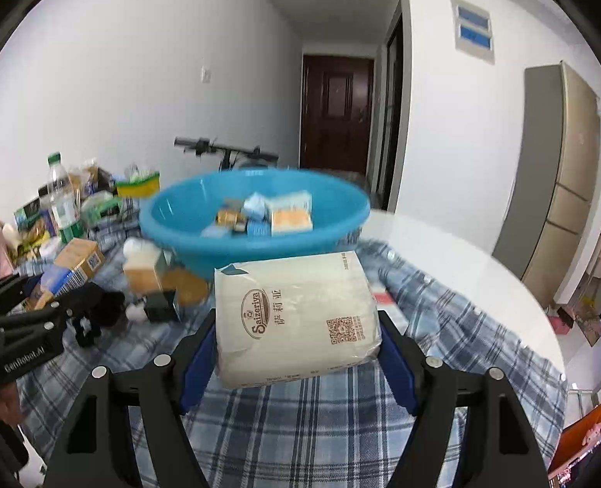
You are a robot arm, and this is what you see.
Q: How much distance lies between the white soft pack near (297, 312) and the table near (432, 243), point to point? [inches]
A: around 17.5 inches
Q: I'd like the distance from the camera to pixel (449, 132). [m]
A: around 1.216 metres
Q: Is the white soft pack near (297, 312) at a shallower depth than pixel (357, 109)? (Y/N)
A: Y
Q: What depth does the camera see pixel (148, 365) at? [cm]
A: around 6.4 centimetres
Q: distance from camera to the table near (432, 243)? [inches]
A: around 17.6 inches
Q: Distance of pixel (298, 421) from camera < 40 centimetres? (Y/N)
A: Y
